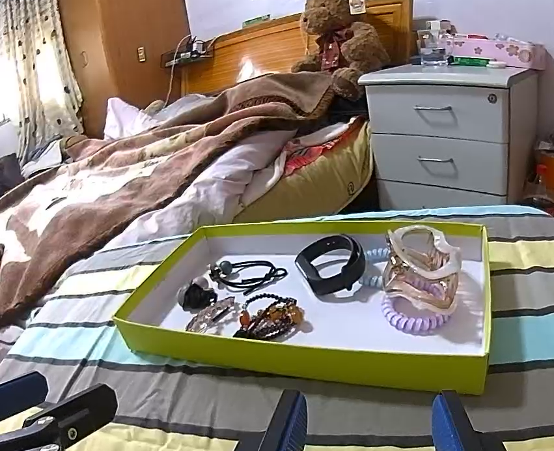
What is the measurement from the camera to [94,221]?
2.575 ft

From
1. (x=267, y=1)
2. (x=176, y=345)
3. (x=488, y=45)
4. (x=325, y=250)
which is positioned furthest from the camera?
(x=267, y=1)

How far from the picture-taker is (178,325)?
324 mm

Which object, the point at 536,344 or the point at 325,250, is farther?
the point at 325,250

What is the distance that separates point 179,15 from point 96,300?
227.2 centimetres

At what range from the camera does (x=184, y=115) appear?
4.779 ft

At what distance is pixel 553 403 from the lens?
16.7cm

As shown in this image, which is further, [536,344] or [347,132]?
[347,132]

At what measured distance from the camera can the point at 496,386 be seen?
0.629 feet

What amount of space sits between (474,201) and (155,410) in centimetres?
95.0

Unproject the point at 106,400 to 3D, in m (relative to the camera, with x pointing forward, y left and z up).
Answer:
(0.163, 0.084, -0.075)

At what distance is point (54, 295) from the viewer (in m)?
0.457

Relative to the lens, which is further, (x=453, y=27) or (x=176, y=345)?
(x=453, y=27)

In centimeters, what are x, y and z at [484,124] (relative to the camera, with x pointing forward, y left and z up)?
(85.2, -47.7, 26.1)

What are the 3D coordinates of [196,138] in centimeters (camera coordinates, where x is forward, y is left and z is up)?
(122.8, 25.9, 27.5)

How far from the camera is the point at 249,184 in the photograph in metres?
0.930

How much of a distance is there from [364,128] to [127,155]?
0.851 m

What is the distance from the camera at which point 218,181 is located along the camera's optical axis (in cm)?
82.9

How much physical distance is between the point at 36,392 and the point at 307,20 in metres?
1.284

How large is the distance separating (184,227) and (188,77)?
1772mm

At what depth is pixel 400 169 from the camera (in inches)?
42.37

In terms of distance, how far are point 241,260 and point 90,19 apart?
2322mm

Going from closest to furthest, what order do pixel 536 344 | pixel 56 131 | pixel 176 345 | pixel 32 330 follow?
1. pixel 536 344
2. pixel 176 345
3. pixel 32 330
4. pixel 56 131
